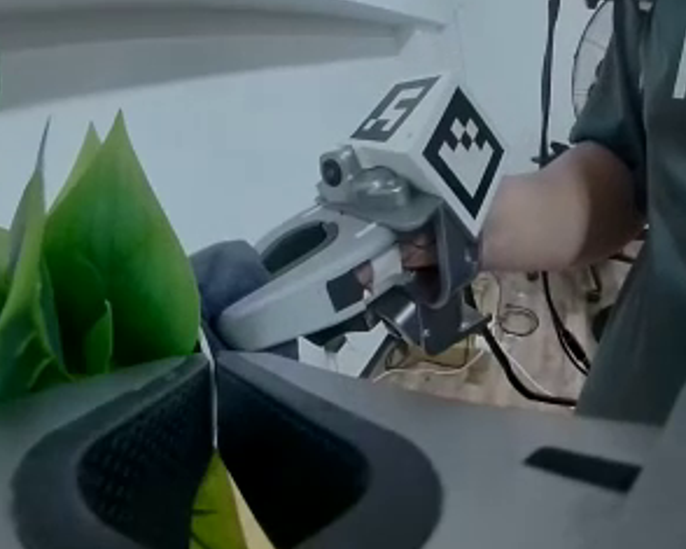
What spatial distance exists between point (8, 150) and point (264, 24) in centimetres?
72.2

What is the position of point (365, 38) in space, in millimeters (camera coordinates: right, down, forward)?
(149, -932, 1270)

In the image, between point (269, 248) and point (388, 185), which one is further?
point (269, 248)

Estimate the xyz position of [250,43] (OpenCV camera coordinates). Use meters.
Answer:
(-0.195, -0.567, 0.727)

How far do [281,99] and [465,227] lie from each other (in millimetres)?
828

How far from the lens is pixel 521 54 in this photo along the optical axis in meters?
1.947

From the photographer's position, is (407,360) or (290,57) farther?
(407,360)

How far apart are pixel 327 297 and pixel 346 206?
6.7 cm

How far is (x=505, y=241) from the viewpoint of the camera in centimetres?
26.8

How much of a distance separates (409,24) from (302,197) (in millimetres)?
1267

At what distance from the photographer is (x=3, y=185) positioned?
0.338 metres

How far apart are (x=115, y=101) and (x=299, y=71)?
608 mm

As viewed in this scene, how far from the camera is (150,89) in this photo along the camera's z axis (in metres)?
0.522

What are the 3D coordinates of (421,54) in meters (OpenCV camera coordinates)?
(0.521, -1.198, 1.836)

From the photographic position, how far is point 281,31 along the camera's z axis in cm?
82.0

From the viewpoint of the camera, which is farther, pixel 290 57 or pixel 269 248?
pixel 290 57

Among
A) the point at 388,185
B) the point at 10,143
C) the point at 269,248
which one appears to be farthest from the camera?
the point at 10,143

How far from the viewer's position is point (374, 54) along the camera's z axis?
1.347 metres

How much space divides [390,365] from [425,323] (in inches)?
61.20

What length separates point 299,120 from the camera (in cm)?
94.6

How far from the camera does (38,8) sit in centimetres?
29.2

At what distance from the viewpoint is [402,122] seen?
0.612ft

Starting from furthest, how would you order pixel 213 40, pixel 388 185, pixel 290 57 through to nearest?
pixel 290 57 → pixel 213 40 → pixel 388 185
